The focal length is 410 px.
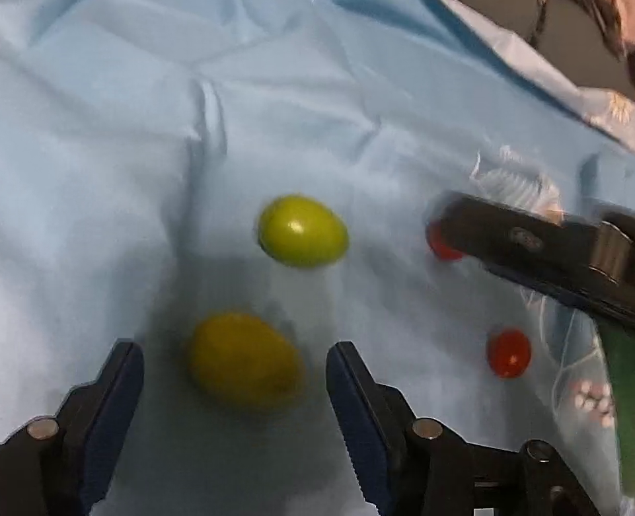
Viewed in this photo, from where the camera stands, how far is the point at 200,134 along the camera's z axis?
179 millimetres

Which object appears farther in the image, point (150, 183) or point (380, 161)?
point (380, 161)

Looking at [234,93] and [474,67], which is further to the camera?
[474,67]

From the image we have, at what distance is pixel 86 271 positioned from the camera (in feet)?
0.452

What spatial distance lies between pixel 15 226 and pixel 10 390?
7.1 centimetres

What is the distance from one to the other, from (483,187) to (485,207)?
6.53 inches

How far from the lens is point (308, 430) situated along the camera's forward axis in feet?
0.519

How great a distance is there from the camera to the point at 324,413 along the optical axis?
16.5cm

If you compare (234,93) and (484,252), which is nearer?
(484,252)

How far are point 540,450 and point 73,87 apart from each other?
24.5 cm

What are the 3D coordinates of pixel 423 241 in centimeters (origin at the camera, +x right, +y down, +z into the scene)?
(6.6, -1.0, 24.5)

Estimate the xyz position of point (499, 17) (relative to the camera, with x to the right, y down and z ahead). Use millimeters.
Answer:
(270, -321, 454)

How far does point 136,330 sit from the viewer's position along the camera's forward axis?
0.402 ft

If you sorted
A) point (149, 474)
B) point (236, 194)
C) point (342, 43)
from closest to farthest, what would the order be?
point (149, 474)
point (236, 194)
point (342, 43)

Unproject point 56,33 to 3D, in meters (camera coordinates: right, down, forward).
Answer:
(-0.160, -0.146, 0.192)

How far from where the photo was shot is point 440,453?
0.238 ft

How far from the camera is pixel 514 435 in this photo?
0.652 feet

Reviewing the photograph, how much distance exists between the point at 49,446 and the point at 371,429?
0.067m

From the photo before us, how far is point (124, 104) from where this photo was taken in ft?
0.576

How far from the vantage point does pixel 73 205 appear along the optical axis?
141 millimetres

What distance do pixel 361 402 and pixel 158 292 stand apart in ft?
0.262

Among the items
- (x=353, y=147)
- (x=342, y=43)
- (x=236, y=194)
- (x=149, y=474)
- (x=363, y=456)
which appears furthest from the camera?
(x=342, y=43)

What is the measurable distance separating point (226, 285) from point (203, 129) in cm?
7.6
